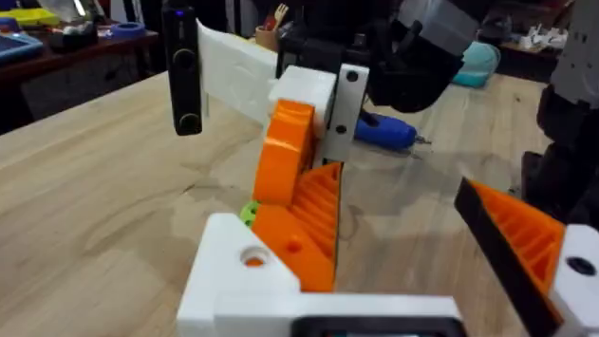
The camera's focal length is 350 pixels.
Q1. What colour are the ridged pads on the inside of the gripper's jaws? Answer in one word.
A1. Orange

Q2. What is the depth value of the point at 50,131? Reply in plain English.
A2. Somewhere near 52.6 cm.

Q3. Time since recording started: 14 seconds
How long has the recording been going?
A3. The recording has been going for 14 seconds.

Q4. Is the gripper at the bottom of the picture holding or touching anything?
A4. The near gripper's jaws are open with nothing clearly held between them, though another orange and white gripper is right by its left jaw.

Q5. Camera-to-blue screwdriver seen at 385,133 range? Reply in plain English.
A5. Its depth is about 51.8 cm.

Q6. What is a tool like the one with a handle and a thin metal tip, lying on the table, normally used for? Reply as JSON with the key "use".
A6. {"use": "turning screws"}

